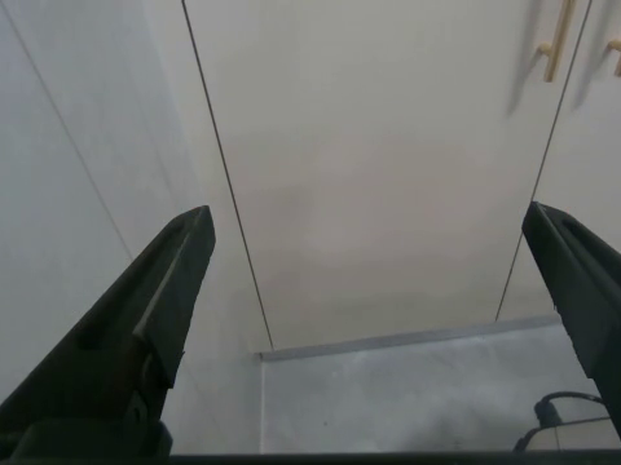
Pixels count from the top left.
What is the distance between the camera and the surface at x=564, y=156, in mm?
approx. 480 mm
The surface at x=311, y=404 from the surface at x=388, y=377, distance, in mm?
approx. 141 mm
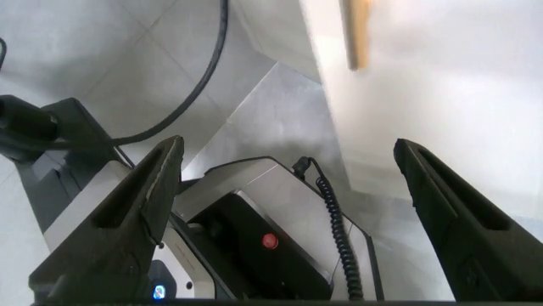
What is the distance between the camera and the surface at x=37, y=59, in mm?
approx. 525 mm
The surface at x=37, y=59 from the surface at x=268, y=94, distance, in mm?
approx. 561 mm
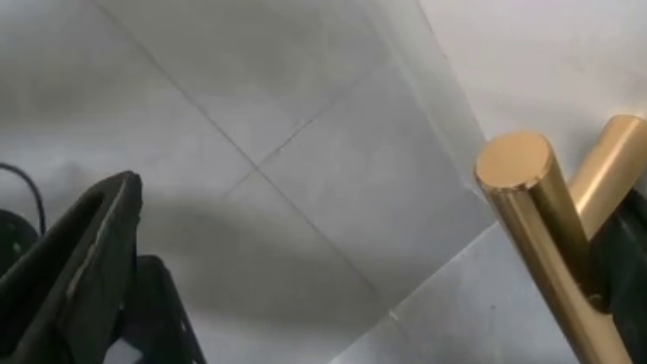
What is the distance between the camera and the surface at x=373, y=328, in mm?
approx. 921 mm
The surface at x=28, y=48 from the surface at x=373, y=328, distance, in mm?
approx. 647 mm
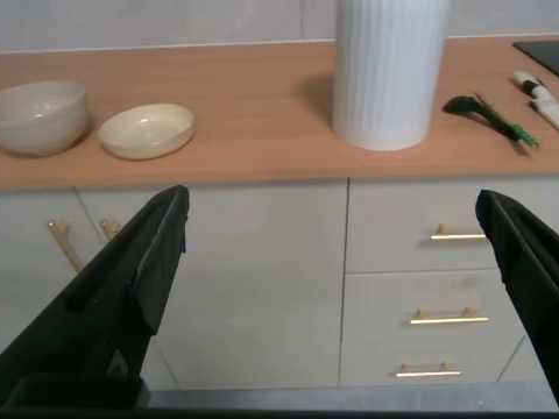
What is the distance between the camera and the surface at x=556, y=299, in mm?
approx. 79 mm
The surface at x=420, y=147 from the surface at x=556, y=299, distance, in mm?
approx. 409 mm
